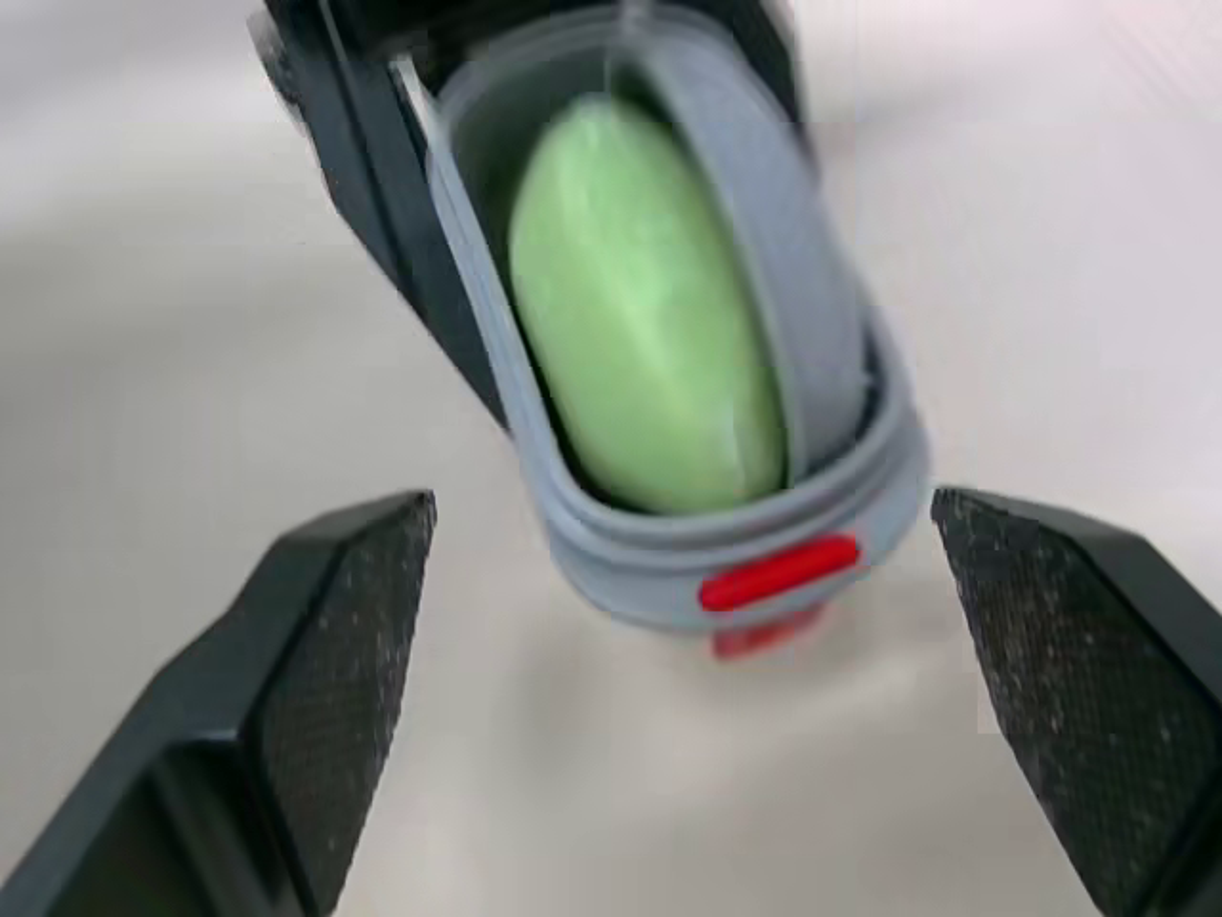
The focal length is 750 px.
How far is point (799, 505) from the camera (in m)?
0.08
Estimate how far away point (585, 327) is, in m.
0.08
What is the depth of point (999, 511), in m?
0.09
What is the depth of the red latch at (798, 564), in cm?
8.6
